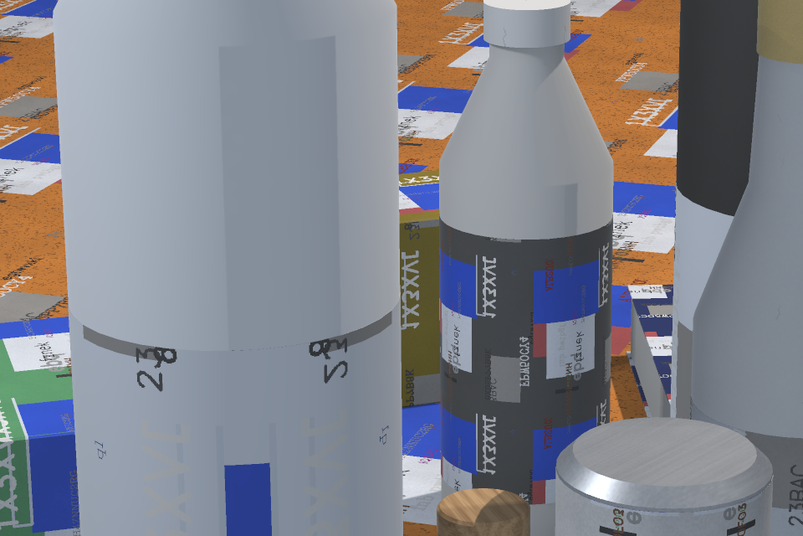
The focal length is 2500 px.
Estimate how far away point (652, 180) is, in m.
1.331
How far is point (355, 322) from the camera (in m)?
0.636
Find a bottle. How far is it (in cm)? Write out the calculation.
Location: (524, 265)
Opposite edges: (439, 268), (611, 268)
Size in the image = 611 - 439 = 172 px
True size ≈ 6.0 cm
Distance from the camera = focal length × true size / size in the image = 2500 × 6.0 / 172 = 87.2 cm
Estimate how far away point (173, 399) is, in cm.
62.9
